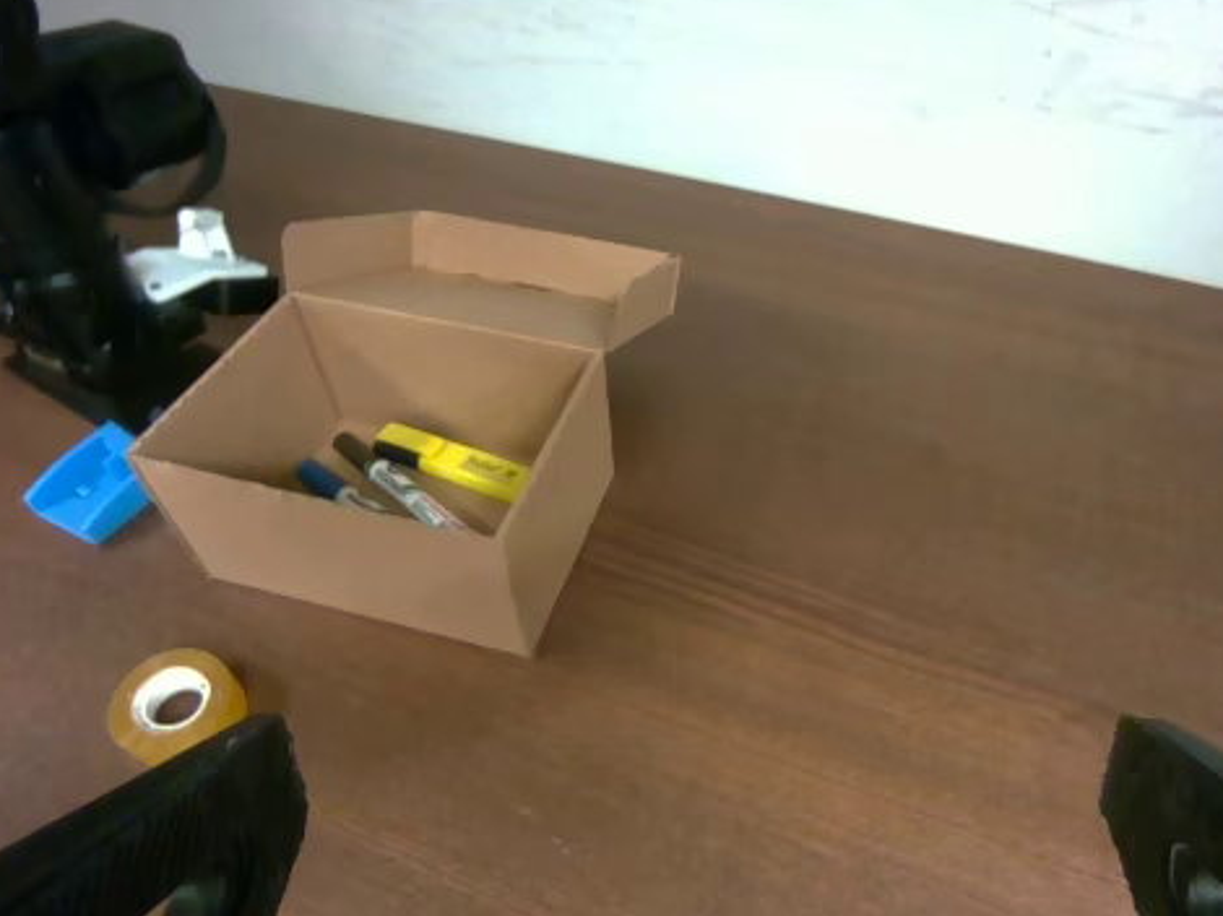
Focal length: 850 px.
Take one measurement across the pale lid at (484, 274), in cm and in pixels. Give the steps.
Real span ≈ 23.1 cm
Edges: (285, 239), (672, 308)
Apparent span = √((672 − 285)² + (308 − 239)²) = 393 px
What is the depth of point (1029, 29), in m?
0.595
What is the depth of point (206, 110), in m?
0.452
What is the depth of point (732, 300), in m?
0.648
